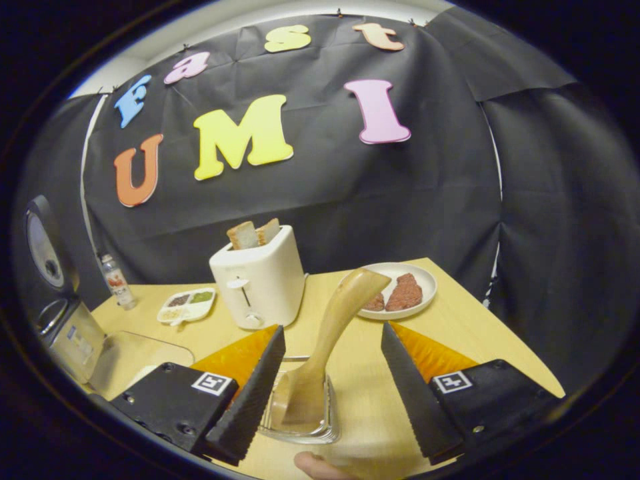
[request] Estimate the real-world distance between the small divided dish at pixel (188, 305) and the point at (381, 200). [millimeters]
[reply] 657mm
[request] What's the depth to the white toaster at pixel (259, 280)? [millimeters]
[reply] 327mm
[request] Nearer to camera: the small divided dish at pixel (188, 305), or the point at (423, 222)?
[reply] the small divided dish at pixel (188, 305)
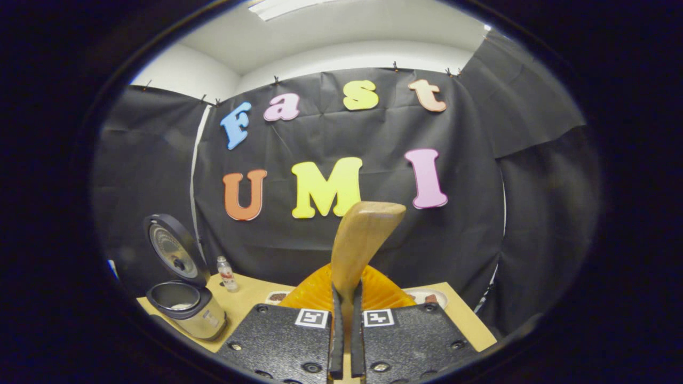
[request] Estimate the real-world distance between the point at (238, 88) and the point at (405, 165). [millimeters]
[reply] 1802mm
[request] What's the depth to the small bottle at pixel (226, 273)? [millimeters]
[reply] 519mm
